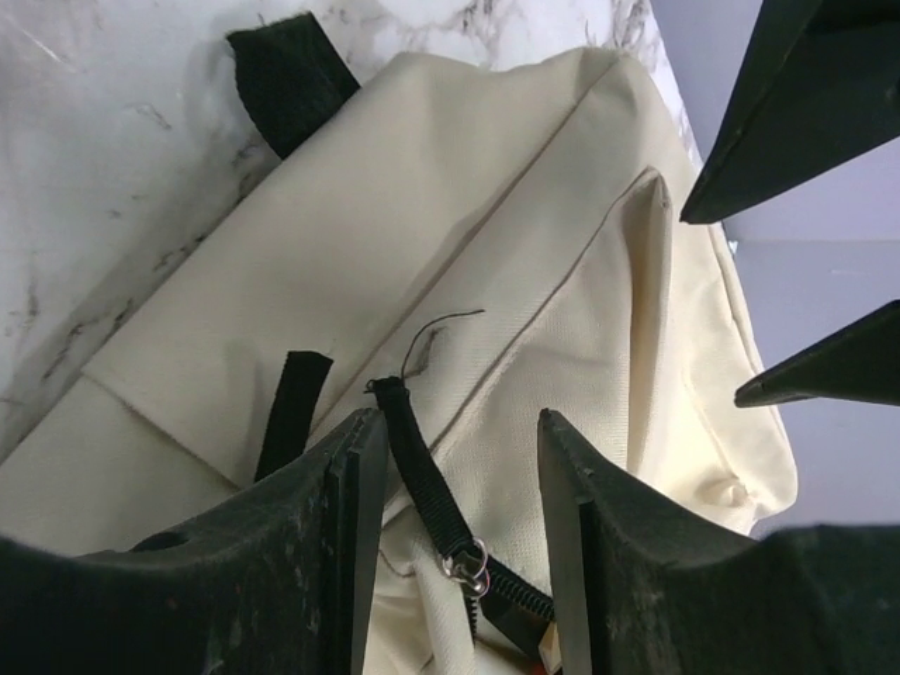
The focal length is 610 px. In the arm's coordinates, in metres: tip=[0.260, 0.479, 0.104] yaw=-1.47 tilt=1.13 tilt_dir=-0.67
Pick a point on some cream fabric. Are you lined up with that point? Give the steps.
Cream fabric: pixel (484, 190)
Spot straight below the gripper: (408, 408)
Gap right in the picture ~ 0.051 m
Gap up in the picture ~ 0.058 m
Picture right, in the arm's axes = (cos(yaw), sin(yaw)) = (cos(-1.47), sin(-1.47)) = (0.101, -0.995)
Picture up, in the arm's axes = (-sin(yaw), cos(yaw)) = (0.995, 0.101)
Move = gap right * picture right + gap up * picture up = 0.051 * (0.101, -0.995) + 0.058 * (0.995, 0.101) = (0.063, -0.045) m
New position = tip + move = (0.260, 0.479) + (0.063, -0.045) = (0.323, 0.434) m
Length of the move = sqrt(0.063**2 + (-0.045)**2) = 0.077 m
Lined up (within 0.02 m)? 0.077 >= 0.02, so no
